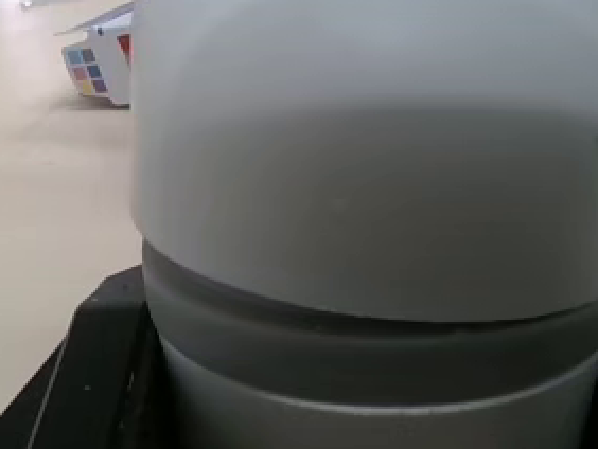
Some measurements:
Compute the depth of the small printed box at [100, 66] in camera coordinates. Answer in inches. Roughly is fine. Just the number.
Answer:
14
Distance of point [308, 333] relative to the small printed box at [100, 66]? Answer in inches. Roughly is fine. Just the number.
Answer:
13
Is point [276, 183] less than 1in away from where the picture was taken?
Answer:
no
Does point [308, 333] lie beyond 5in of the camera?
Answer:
no
